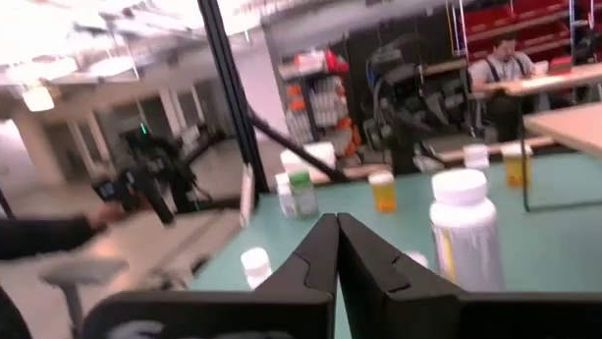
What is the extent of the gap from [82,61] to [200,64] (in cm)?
134.2

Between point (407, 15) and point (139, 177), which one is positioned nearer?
point (139, 177)

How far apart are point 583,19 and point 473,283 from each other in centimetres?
468.6

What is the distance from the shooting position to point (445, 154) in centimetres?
76.8

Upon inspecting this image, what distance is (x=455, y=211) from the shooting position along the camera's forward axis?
0.315 m

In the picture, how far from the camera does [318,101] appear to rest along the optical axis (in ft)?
9.176

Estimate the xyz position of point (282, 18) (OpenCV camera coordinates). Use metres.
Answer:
(-0.221, -1.802, 3.785)

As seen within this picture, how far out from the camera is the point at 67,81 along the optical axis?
12.230 feet

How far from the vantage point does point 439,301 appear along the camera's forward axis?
0.130 ft

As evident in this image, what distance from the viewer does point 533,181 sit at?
56.7cm

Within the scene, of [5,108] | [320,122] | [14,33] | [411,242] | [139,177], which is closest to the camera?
[411,242]

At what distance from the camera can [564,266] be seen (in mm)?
351

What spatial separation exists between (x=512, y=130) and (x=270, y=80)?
2.610 m

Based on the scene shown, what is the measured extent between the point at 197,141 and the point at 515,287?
0.771 m

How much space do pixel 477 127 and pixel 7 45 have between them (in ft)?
16.276

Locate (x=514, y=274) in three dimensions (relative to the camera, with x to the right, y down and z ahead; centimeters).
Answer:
(24.4, 12.0, 35.8)

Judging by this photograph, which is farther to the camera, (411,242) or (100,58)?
(100,58)

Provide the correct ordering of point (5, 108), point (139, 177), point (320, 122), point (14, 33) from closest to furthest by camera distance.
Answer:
point (139, 177) < point (320, 122) < point (14, 33) < point (5, 108)

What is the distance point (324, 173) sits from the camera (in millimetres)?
766

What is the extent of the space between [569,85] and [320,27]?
257.3cm

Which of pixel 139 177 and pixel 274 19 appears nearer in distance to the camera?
pixel 139 177

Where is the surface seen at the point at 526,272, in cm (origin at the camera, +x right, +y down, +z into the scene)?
(25.7, 11.7, 35.5)

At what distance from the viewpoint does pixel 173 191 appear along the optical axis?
87.2 cm
